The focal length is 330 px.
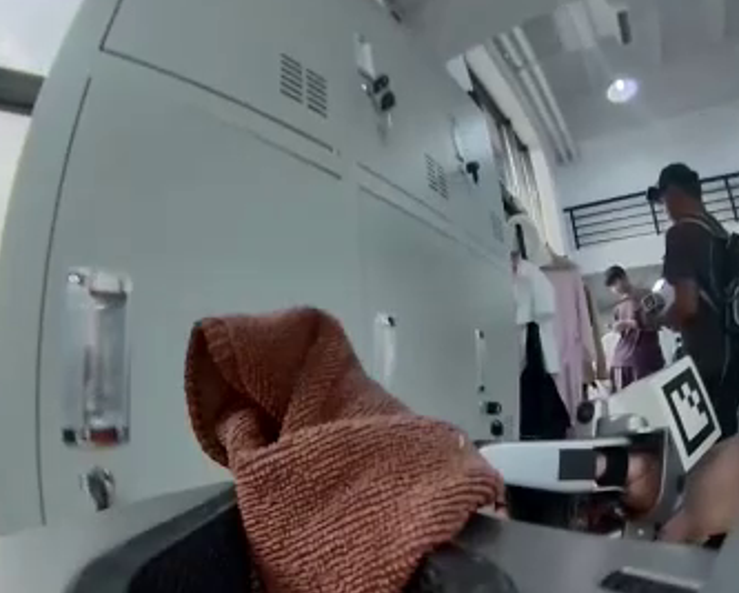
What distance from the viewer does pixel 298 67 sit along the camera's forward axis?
0.345 metres

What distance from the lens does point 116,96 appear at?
0.600 feet

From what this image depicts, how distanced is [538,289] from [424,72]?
1076 mm

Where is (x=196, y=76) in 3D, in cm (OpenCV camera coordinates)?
(-13.8, -19.7, 23.9)

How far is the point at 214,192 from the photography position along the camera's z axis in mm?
239

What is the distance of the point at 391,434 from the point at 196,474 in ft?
0.643

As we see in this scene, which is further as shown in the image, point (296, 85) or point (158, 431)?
point (296, 85)

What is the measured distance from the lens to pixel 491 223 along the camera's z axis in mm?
763

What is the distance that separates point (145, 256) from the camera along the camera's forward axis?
0.626 feet

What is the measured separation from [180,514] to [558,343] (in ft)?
5.550

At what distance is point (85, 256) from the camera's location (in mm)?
159

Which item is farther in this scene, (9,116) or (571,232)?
(571,232)

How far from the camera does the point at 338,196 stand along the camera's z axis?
35.8cm

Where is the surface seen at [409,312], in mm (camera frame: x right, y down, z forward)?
(51, 19, 433)

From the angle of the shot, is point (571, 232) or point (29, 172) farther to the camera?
point (571, 232)

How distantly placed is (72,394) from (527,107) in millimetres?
6632

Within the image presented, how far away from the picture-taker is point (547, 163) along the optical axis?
6285 mm
